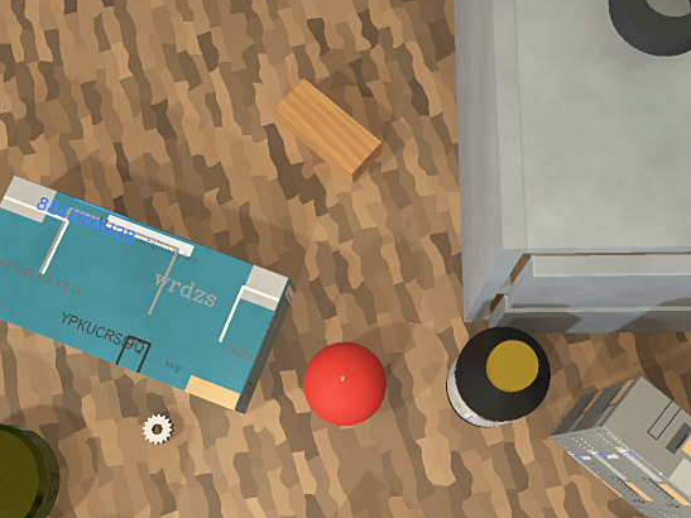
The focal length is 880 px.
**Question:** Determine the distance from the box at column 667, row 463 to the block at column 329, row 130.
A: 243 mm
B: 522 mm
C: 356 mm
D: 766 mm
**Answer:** C

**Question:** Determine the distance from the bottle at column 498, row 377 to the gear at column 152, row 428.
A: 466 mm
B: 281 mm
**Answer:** B

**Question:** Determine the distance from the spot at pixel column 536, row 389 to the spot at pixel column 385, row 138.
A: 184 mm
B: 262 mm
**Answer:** B

